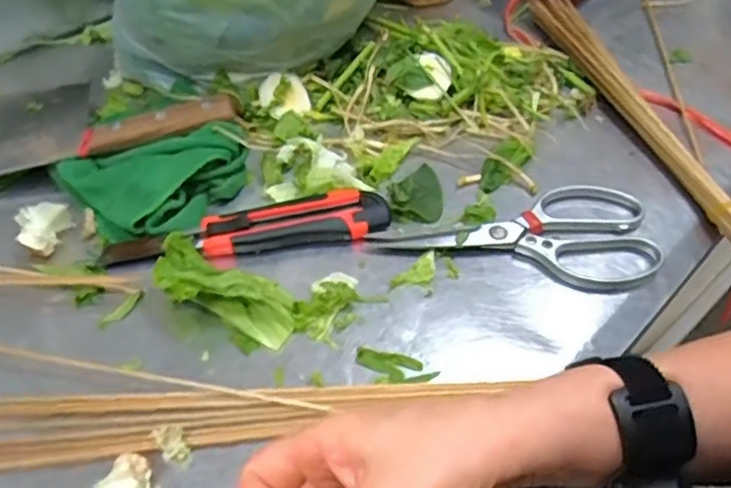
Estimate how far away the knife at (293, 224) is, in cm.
50.7
